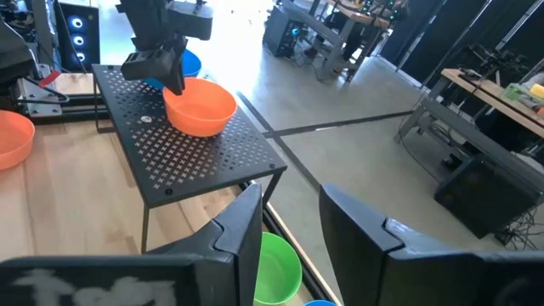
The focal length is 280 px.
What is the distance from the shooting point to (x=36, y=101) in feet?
1.76

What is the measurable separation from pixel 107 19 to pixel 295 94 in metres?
2.06

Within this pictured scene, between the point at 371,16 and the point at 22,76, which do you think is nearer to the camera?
the point at 22,76

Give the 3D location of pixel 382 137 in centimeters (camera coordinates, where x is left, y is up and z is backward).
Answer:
(-118.5, 14.6, -294.2)

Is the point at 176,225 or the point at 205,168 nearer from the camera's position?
the point at 205,168

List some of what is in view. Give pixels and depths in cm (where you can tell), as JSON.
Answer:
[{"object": "green bowl", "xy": [276, 268], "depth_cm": 48.7}, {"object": "black mesh stand", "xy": [195, 161]}]

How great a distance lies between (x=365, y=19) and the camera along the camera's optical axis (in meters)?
3.12

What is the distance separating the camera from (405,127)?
114.81 inches

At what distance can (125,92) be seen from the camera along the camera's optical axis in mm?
467

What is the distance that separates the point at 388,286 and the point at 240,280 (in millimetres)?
32

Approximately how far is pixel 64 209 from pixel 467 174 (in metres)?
2.62

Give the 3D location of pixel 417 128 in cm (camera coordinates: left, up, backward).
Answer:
(-174.2, 26.3, -326.2)

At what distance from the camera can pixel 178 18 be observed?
14.30 inches

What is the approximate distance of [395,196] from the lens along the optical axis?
224.2cm

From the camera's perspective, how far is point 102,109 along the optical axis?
60.8cm

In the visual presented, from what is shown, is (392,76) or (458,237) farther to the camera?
(392,76)

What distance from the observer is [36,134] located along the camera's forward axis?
524mm

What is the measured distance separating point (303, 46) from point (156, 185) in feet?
12.67
